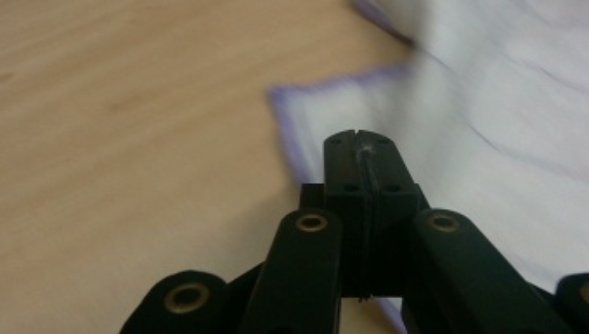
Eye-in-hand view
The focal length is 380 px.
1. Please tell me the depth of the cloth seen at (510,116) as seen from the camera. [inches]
Roughly 6.2 in from the viewpoint.
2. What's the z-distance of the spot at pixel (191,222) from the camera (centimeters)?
The depth is 15.1 cm.
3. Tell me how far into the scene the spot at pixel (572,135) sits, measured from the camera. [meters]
It's roughly 0.150 m from the lens.
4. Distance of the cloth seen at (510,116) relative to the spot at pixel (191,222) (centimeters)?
14.2 cm or so.
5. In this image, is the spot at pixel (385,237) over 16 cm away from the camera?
No.
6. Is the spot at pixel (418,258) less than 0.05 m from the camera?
No.
